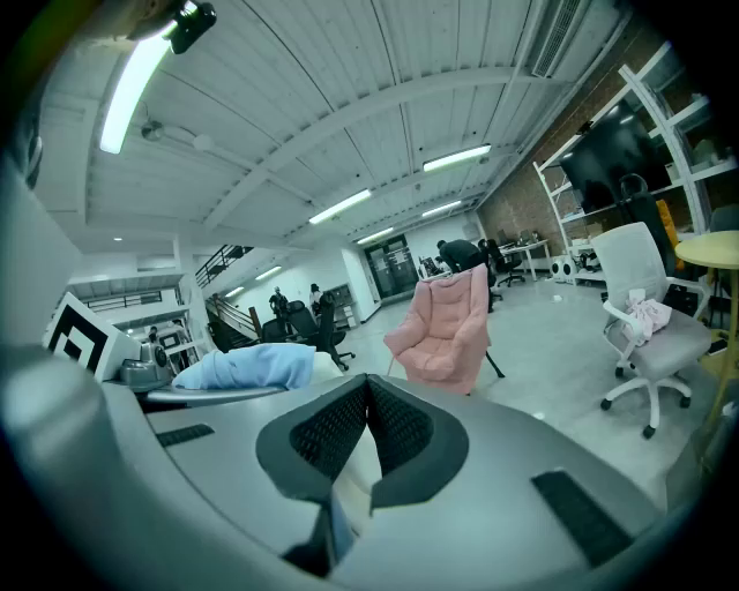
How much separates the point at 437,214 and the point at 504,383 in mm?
5205

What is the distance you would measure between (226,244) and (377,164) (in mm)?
3124

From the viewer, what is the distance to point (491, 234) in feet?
16.736

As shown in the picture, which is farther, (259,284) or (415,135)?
(259,284)

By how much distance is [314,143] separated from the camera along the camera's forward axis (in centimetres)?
153.2

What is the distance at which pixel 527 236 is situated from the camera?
303.9 centimetres

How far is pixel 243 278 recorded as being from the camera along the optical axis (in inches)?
197.43

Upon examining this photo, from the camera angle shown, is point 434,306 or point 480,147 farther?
point 480,147

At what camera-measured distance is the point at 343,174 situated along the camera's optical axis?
2.597m

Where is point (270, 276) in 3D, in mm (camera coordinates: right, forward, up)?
(-3208, 5173, 491)

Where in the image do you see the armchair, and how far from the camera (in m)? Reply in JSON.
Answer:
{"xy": [445, 324], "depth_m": 1.258}

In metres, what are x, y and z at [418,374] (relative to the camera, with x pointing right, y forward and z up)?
(0.297, 1.001, -0.513)

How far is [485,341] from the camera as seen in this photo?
3.106 feet

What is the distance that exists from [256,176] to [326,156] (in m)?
0.976

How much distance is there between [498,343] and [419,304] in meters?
1.023

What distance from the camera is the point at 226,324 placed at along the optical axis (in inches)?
194.80

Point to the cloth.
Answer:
[248,368]

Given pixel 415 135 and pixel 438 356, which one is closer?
pixel 438 356

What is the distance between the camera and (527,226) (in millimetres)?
3263
